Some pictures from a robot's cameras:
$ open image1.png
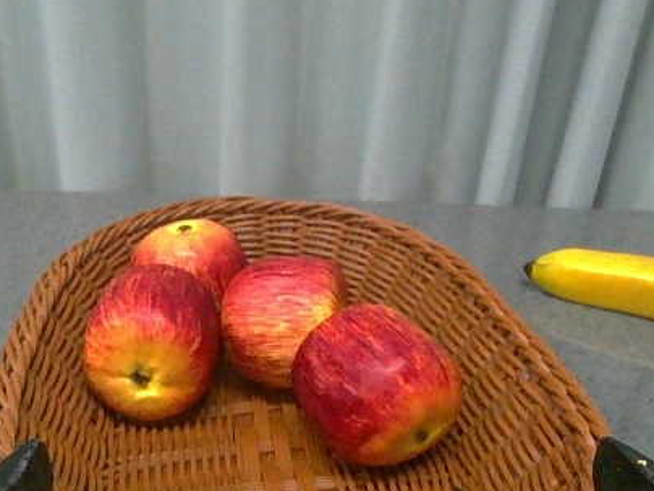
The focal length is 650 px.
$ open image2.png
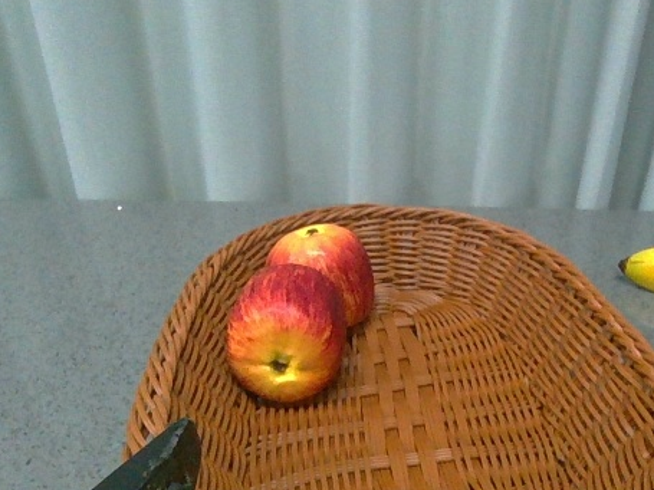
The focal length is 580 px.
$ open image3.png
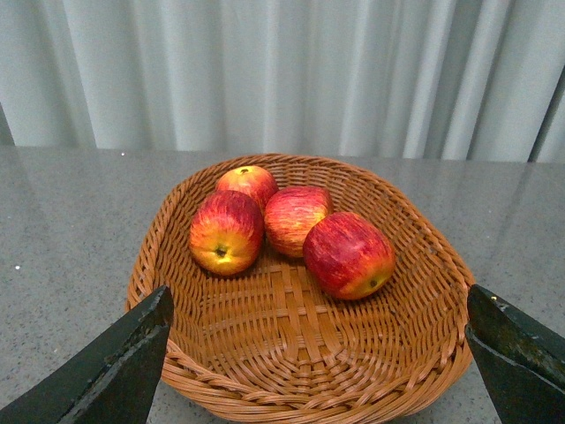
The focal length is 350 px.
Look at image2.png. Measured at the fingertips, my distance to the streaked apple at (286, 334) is 199 millimeters.
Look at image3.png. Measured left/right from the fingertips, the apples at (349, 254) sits 42 millimeters right.
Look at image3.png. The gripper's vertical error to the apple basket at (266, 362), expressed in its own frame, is 138 millimeters down.
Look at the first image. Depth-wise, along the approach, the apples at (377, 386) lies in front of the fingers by 136 millimeters.
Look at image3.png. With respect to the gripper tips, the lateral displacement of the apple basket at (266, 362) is 20 millimeters left.
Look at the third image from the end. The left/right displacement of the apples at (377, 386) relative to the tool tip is 42 millimeters right.
